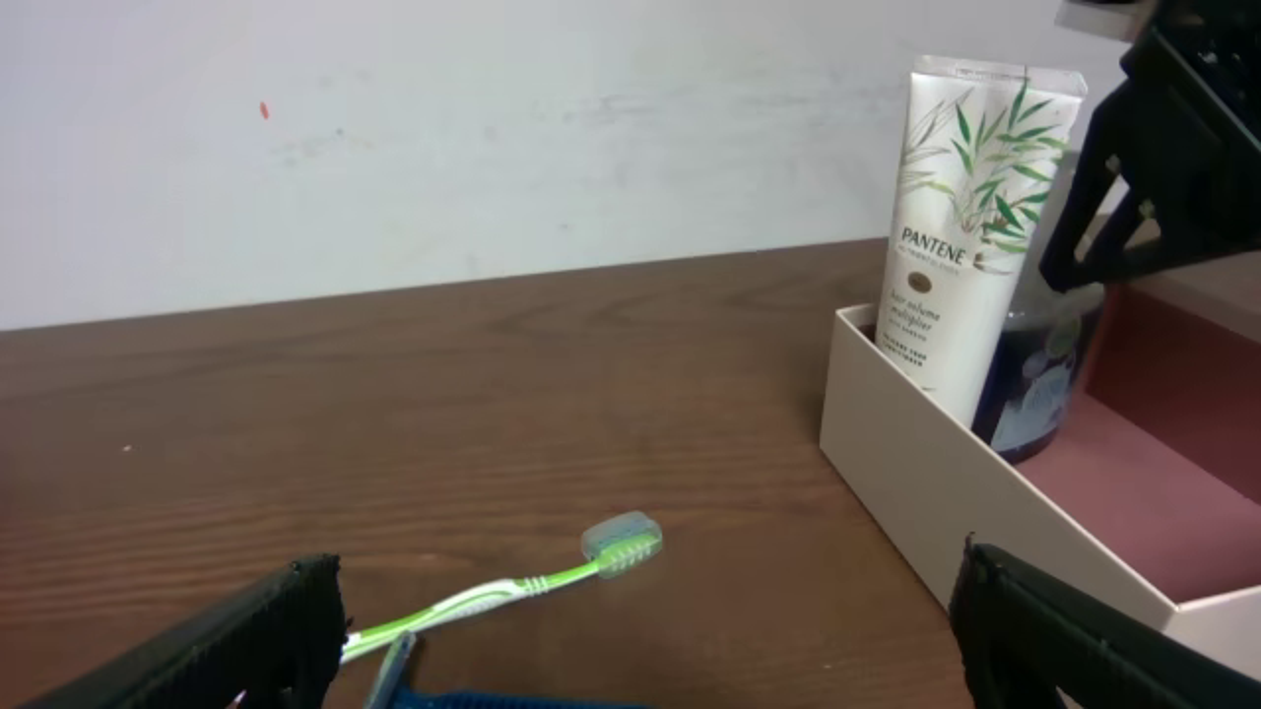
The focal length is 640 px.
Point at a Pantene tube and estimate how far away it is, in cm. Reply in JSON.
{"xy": [992, 111], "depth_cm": 23.9}
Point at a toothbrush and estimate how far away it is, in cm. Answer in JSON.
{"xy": [623, 540], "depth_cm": 31.8}
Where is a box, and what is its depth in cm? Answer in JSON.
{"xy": [1114, 513], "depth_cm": 32.6}
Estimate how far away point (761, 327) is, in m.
0.51
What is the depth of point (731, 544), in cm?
32.4
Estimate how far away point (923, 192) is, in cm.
26.6
